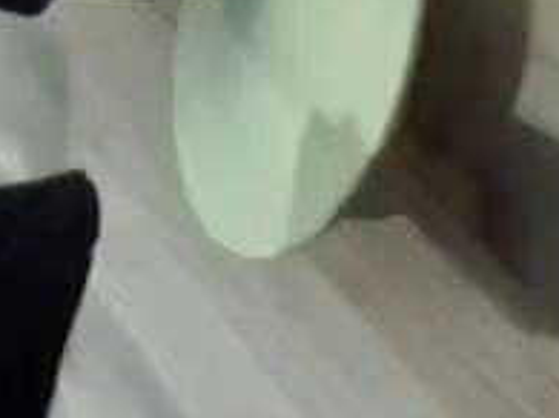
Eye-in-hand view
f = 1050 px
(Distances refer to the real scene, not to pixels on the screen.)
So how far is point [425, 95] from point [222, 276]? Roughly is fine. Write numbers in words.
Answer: Ten centimetres
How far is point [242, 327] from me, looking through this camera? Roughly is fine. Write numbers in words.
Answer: Thirty-three centimetres
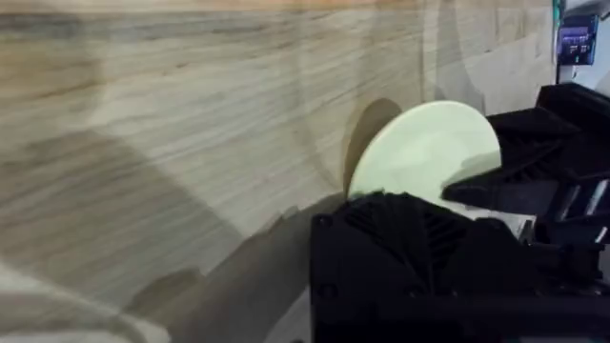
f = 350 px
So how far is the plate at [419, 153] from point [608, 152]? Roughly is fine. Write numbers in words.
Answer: Twelve centimetres
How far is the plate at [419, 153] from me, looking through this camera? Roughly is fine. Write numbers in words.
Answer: Twenty centimetres
